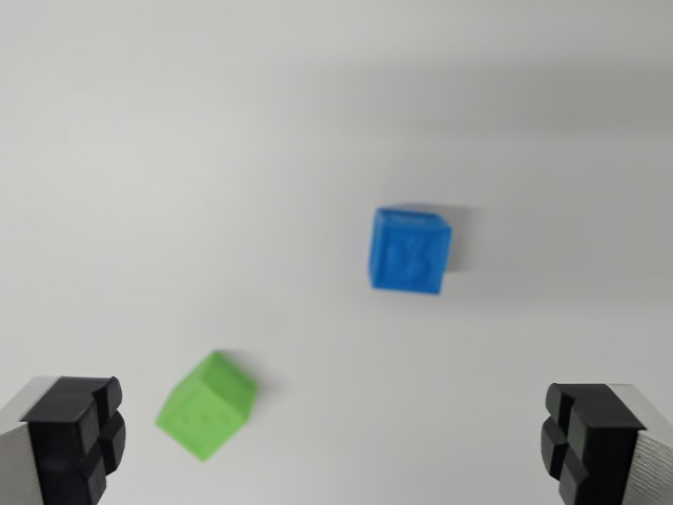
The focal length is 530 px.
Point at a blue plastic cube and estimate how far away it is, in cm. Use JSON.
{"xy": [409, 250], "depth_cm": 40.4}
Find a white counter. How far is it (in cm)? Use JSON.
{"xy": [209, 127], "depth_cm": 42.6}
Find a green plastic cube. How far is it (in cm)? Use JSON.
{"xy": [207, 406], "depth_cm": 43.2}
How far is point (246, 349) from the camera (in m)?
0.48
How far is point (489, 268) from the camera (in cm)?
46.0
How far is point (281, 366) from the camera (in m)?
0.48
